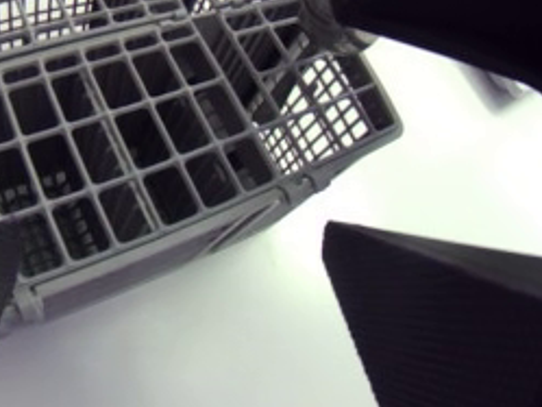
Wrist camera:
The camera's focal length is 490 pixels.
### In terms of distance from the camera, does the thin handle at (286, 79) exceed the spot at pixel (196, 286)?
no

### Determine whether the spot at pixel (183, 375) is positioned at a distance of less than 20 inches from the camera.
yes

### How much farther than the spot at pixel (390, 114) is the spot at pixel (475, 179) from the camera? Round it. Say it as you would aloud.
seven inches

### distance camera the spot at pixel (122, 151)
Round it. Say it as you would aloud.
six inches

